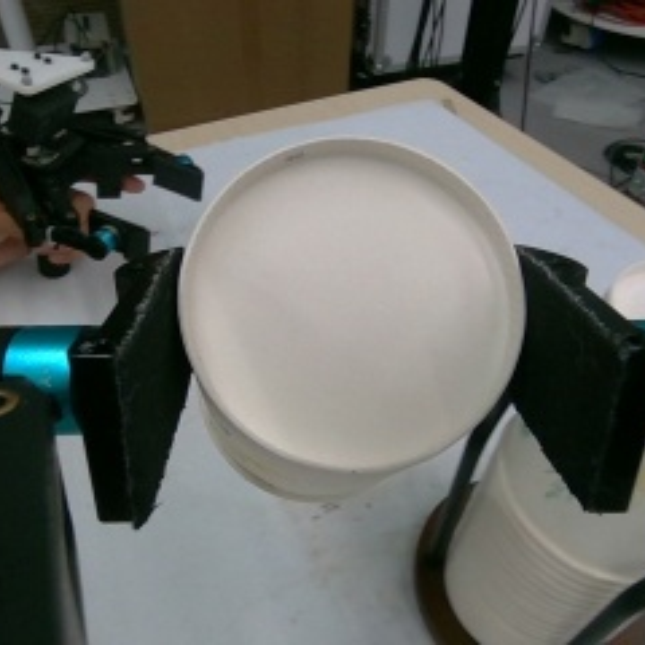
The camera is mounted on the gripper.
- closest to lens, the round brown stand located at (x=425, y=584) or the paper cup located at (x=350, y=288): The paper cup
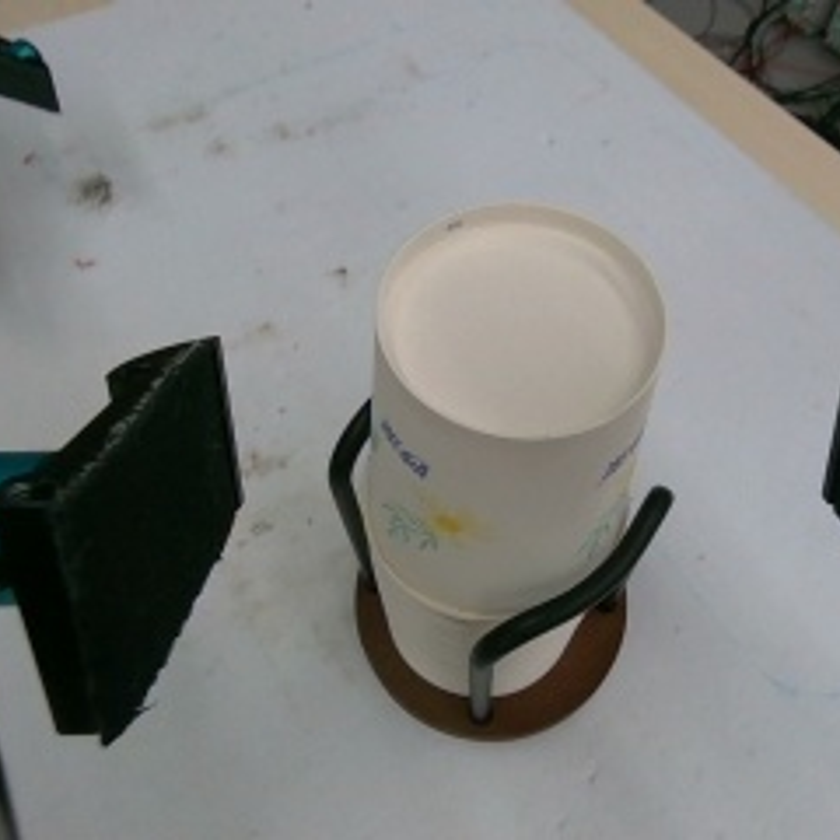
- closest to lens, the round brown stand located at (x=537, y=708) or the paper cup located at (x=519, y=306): The paper cup
